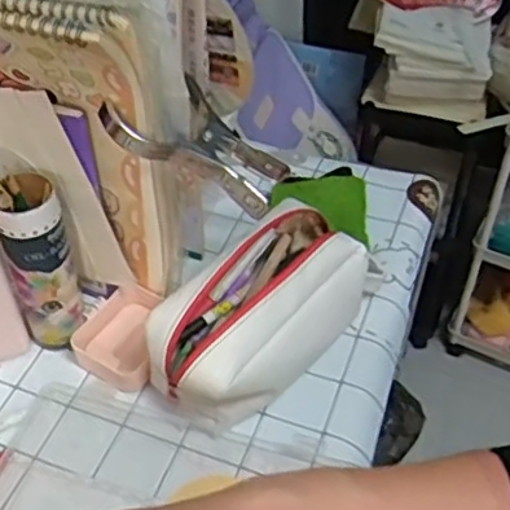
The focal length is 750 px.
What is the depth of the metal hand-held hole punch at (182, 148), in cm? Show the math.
Endpoints: (101, 102), (269, 206)
Physical span: about 14.4 cm
Apparent span = sqrt((269 - 101)^2 + (206 - 102)^2) = 198 px
Distance = focal length * physical span / apparent span = 750 * 14.4 / 198 = 54.5 cm
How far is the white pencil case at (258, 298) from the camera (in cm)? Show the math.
Endpoints: (166, 397), (354, 238)
Physical span: about 19.5 cm
Apparent span = sqrt((354 - 166)^2 + (397 - 238)^2) = 246 px
Distance = focal length * physical span / apparent span = 750 * 19.5 / 246 = 59.5 cm
